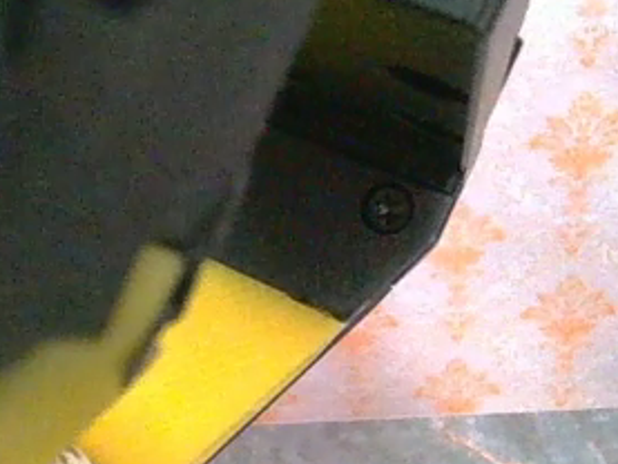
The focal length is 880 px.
<question>The surface at (554,161) or the surface at (380,123): which one is farther away from the camera? Answer in a sentence.</question>
<answer>Comparing the surface at (380,123) and the surface at (554,161), the more distant object is the surface at (554,161).</answer>
<question>what depth is the surface at (476,315) at
Answer in a sentence.</question>
<answer>The depth at the surface at (476,315) is 23.8in.</answer>
<question>For this image, is the surface at (599,155) less than 40in away from the camera?</question>
<answer>Yes</answer>
<question>What's the z-distance of the surface at (380,277) from the camera? Answer in a sentence.</question>
<answer>The camera sees the surface at (380,277) at a depth of 3.9in.</answer>
